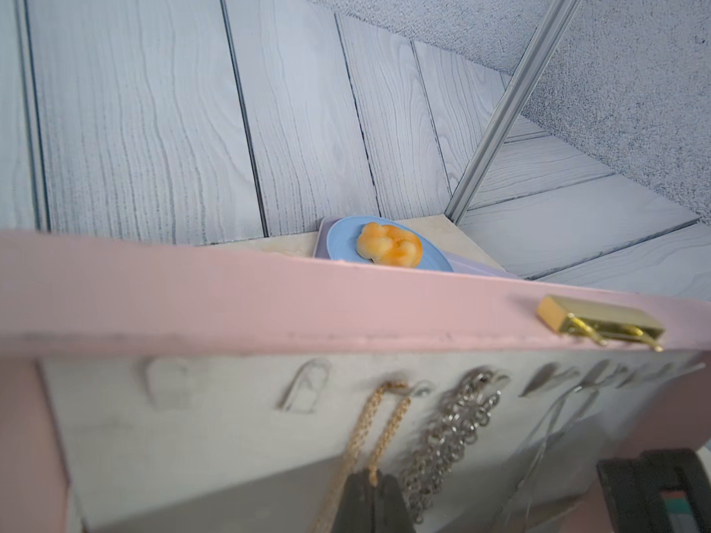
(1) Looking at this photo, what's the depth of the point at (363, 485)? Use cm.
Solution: The point at (363, 485) sits about 8.1 centimetres away.
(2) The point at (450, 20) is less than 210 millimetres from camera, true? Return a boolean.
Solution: false
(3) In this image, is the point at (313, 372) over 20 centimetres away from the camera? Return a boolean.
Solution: false
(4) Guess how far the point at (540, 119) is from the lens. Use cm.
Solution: Its depth is about 60.1 centimetres.
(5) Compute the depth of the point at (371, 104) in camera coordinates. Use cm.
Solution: It's about 45.0 centimetres away.
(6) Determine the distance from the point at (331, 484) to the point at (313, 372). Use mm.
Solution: Somewhere around 47 millimetres.
